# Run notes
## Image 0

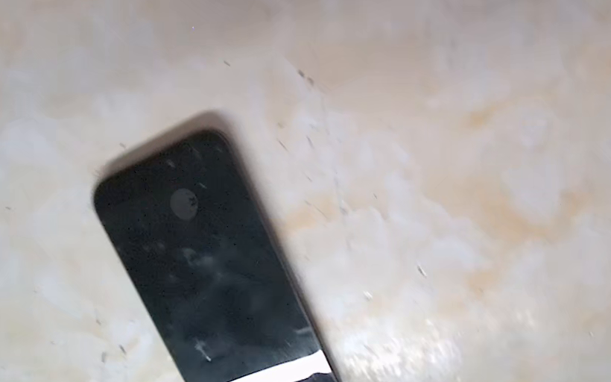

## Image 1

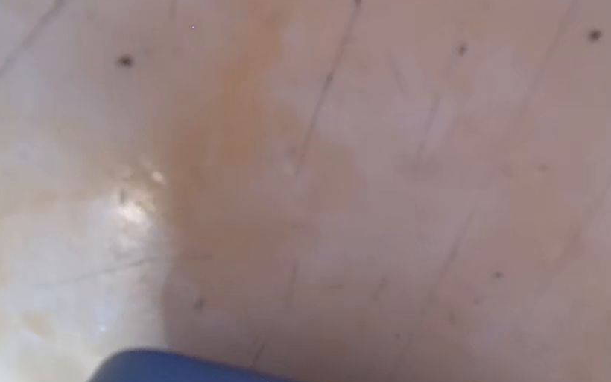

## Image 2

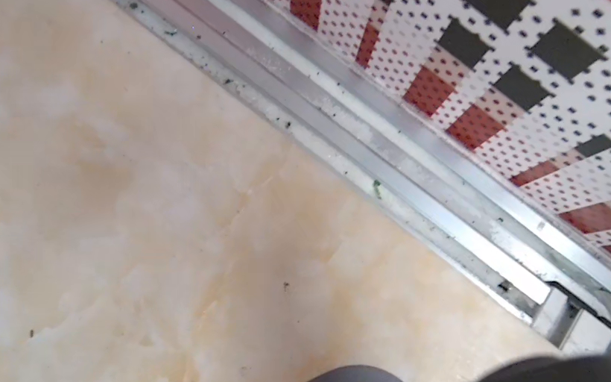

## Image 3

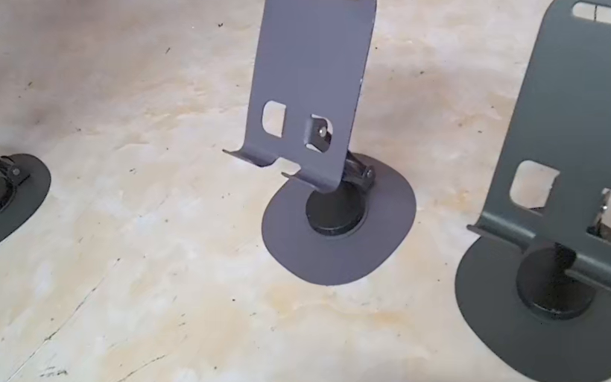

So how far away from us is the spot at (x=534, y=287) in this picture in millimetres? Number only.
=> 216
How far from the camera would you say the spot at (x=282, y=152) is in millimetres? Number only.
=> 233
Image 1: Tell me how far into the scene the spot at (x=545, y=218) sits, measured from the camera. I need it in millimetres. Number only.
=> 66
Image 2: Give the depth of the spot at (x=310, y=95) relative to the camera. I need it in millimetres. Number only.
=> 281
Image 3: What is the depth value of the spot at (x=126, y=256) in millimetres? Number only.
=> 302
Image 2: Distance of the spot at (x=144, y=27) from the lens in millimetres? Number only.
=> 237
